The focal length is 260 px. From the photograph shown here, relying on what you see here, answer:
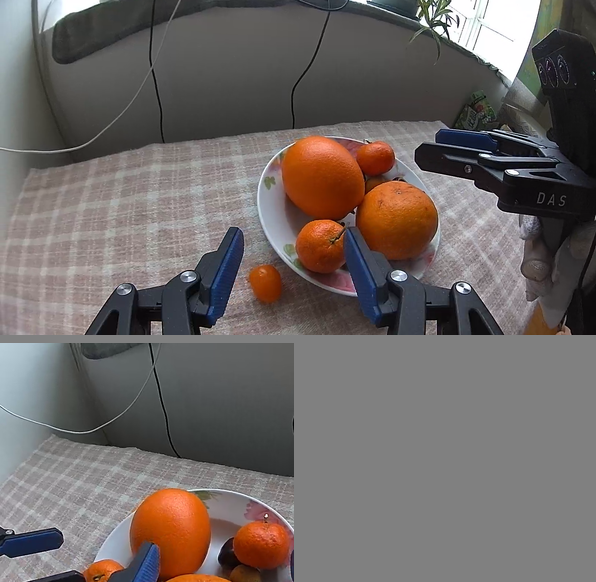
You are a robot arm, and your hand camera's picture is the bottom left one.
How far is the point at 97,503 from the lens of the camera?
1.086ft

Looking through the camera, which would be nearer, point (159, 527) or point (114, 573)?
point (114, 573)

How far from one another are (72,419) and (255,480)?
47.2 centimetres

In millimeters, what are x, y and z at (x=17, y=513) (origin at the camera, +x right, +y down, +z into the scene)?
(-218, 75, 381)

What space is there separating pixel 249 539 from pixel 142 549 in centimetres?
9.0

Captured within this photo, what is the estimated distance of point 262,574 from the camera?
16.5 cm

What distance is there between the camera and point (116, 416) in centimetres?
58.3

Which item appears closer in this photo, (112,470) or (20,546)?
(20,546)

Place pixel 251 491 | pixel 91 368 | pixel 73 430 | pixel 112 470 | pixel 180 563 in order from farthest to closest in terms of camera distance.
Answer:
pixel 73 430
pixel 91 368
pixel 112 470
pixel 251 491
pixel 180 563

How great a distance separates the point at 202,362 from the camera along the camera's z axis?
1.209 feet

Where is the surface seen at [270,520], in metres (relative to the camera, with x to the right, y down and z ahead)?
(0.101, 0.048, 0.194)

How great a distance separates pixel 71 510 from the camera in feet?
1.111

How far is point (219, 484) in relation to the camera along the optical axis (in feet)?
0.946

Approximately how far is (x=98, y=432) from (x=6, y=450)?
0.262 meters

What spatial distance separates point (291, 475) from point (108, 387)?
0.414 metres

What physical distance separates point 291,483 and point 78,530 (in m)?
0.259

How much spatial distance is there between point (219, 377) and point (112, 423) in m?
0.323

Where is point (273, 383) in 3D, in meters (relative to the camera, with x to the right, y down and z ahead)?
(0.169, -0.115, 0.316)

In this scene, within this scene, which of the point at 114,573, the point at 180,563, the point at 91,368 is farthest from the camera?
the point at 91,368

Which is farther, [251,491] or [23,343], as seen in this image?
[23,343]

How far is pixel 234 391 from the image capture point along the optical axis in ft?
1.188

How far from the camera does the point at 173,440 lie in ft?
1.653

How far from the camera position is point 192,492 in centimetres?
24.3
